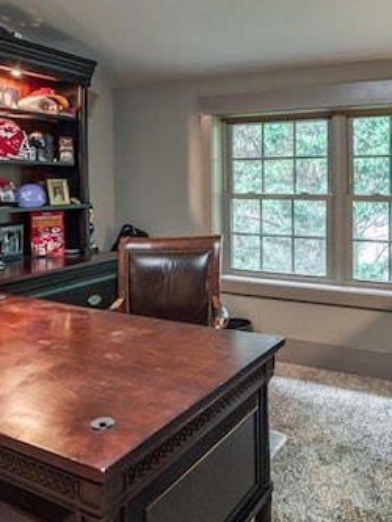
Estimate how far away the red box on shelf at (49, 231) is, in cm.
327.0
